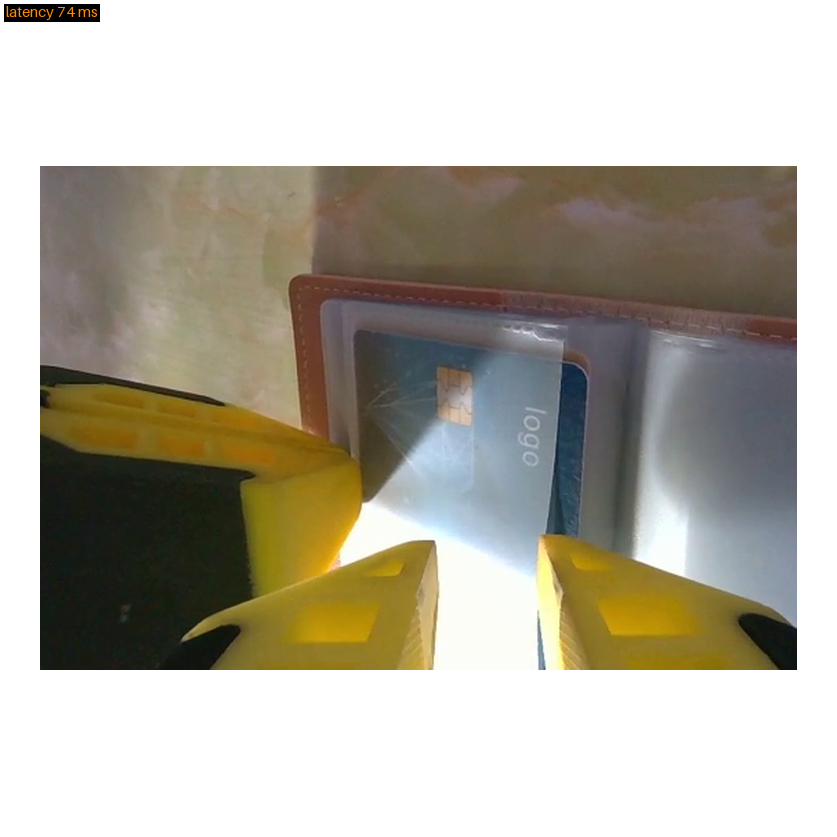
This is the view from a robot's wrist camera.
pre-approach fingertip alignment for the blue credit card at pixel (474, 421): Left: 2 mm, up: 16 mm
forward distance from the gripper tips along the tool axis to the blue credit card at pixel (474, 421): 21 mm
